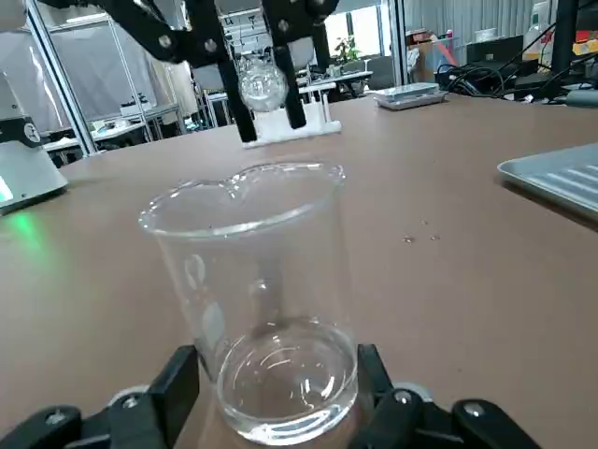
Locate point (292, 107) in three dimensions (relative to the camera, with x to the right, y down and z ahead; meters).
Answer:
(-0.006, -0.092, 0.279)

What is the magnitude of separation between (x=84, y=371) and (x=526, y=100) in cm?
85.1

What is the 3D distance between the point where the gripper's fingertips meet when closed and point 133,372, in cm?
10.0

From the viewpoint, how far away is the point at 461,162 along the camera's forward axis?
0.438m

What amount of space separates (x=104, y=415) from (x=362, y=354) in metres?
0.085

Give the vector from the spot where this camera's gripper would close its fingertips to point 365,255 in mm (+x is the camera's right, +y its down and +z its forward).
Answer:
(58, -32, 118)

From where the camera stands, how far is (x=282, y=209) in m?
0.150

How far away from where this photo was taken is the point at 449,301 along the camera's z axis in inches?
8.13

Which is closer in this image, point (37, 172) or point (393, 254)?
point (393, 254)

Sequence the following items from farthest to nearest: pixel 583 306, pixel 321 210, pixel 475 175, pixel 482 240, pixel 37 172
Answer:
pixel 37 172
pixel 475 175
pixel 482 240
pixel 583 306
pixel 321 210

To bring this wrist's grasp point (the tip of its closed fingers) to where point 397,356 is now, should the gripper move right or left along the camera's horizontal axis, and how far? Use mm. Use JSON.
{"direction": "right", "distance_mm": 56}

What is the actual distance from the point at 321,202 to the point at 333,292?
40 mm

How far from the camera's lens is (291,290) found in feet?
0.458

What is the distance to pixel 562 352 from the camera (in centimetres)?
16.1

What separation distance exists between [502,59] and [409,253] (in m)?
1.071

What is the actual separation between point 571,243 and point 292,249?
0.684 ft

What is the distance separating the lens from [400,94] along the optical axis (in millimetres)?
916

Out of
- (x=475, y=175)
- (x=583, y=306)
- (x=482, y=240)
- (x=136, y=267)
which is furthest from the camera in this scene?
(x=475, y=175)

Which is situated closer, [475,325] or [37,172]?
[475,325]

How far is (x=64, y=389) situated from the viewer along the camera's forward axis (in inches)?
7.83

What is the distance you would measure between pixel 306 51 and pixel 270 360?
0.705 ft

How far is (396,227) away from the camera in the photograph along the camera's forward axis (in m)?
0.307

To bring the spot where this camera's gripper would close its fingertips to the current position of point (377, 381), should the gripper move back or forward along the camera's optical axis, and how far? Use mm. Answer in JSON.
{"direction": "back", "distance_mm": 42}

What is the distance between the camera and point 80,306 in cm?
28.3

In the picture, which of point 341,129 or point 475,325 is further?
point 341,129

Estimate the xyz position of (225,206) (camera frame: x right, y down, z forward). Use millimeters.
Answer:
(-31, -8, 151)

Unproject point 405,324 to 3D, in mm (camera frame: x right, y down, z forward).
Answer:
(58, 53, 196)
